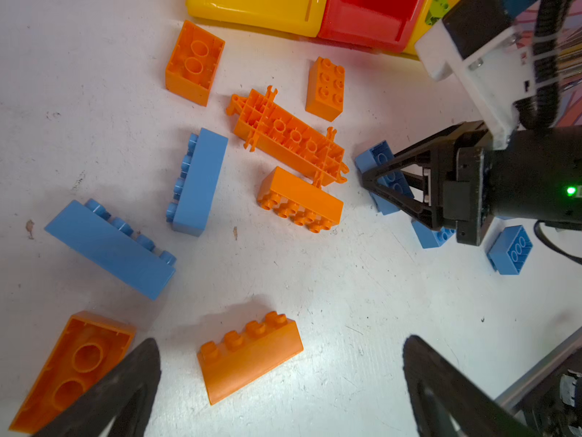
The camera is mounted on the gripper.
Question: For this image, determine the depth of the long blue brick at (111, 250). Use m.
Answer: It's 0.128 meters away.

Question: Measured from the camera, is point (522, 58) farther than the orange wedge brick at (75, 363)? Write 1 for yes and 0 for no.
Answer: 1

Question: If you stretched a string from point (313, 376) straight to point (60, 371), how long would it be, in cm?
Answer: I'd say 16.3 centimeters.

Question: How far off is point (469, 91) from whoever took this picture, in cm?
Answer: Depth: 16.8 centimeters.

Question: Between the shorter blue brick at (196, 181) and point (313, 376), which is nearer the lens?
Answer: Going with the shorter blue brick at (196, 181).

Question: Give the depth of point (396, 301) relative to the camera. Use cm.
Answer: It's about 25.4 centimeters away.

